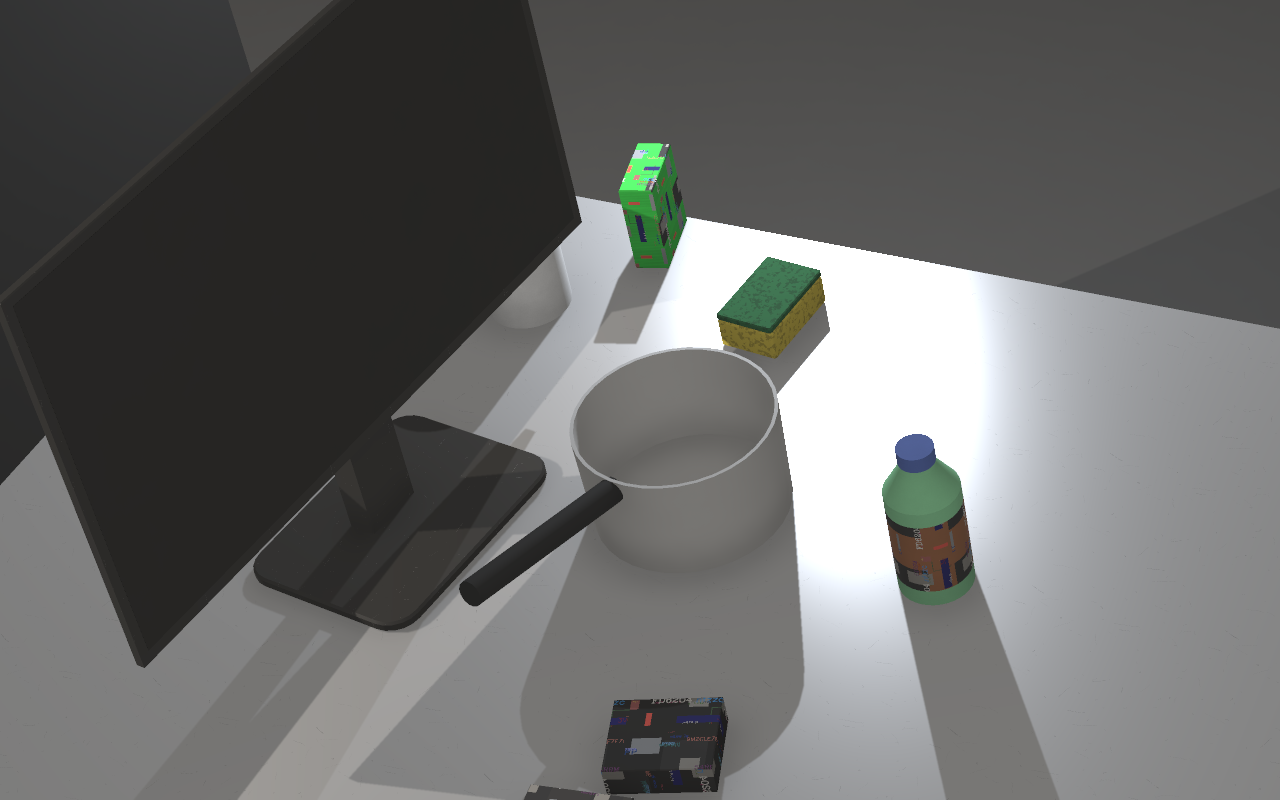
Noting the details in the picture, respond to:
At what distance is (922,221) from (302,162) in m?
1.537

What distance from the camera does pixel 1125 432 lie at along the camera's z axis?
2648 mm

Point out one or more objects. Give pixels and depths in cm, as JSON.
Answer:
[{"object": "bottle", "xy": [927, 525], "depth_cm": 248.3}, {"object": "sponge", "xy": [771, 307], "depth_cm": 279.5}]

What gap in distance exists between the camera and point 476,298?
8.920 feet

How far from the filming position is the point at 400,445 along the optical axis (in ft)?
9.137

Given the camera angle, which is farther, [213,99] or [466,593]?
[213,99]

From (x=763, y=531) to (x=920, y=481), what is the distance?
7.50 inches

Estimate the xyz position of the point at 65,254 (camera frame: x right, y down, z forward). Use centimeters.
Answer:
(-40.4, -10.2, 230.1)

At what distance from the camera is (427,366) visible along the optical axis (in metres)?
2.687

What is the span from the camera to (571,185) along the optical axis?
279.0 centimetres

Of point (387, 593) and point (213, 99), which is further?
point (213, 99)

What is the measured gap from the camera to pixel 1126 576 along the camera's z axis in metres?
2.524

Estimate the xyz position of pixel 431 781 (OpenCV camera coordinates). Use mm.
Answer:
(-159, 291, 2493)

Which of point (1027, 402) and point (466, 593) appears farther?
point (1027, 402)

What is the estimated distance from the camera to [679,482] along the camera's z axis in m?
2.694

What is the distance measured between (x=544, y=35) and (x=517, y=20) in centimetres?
169.9

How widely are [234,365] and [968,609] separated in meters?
0.594

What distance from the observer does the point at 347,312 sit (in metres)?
2.581
